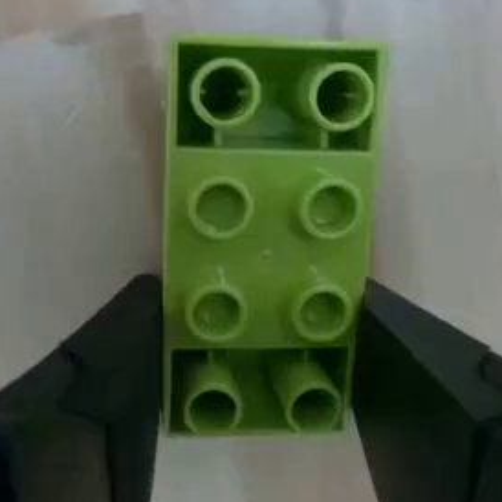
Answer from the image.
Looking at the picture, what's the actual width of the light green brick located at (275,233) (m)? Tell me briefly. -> The estimated width of the light green brick located at (275,233) is 0.032 m.
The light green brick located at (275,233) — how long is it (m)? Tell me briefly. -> Along its longest axis, the light green brick located at (275,233) measures 0.061 m.
